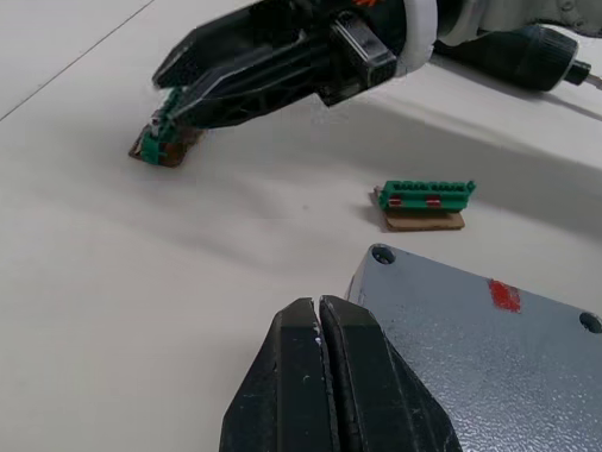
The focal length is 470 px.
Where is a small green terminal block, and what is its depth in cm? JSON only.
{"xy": [400, 195], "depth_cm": 23.1}
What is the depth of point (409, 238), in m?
0.238
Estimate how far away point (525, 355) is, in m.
0.135
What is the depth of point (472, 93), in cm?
34.7
